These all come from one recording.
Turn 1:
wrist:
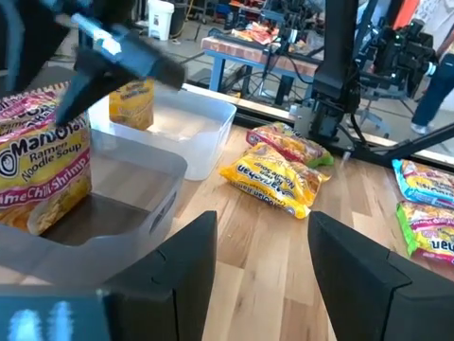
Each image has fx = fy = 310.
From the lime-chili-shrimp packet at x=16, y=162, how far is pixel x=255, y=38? Best guess: 179.3 centimeters.
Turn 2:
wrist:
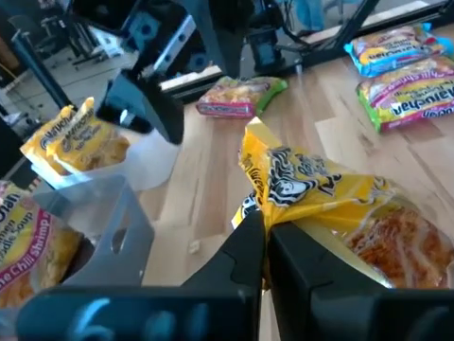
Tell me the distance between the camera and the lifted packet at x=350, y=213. 10.2 centimeters from the camera.
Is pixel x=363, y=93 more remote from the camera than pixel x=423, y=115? yes
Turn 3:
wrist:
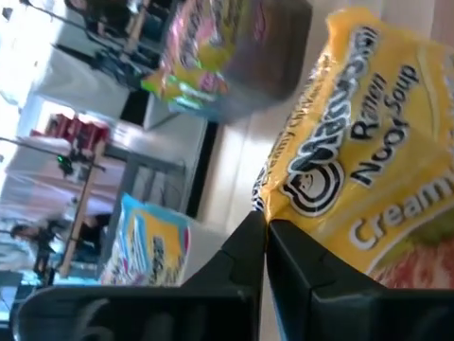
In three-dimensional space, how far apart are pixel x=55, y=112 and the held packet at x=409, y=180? The distance is about 413.8 centimeters.
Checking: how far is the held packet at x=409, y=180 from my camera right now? About 10.7 centimeters.
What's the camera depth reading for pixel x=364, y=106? Pixel x=364, y=106 sits about 11.1 centimeters away.
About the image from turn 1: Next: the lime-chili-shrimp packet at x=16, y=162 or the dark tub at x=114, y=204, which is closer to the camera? Closer: the lime-chili-shrimp packet
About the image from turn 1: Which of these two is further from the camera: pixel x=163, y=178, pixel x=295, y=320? Pixel x=163, y=178 is further away.
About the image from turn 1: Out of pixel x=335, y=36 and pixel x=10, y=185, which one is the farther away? That would be pixel x=335, y=36.
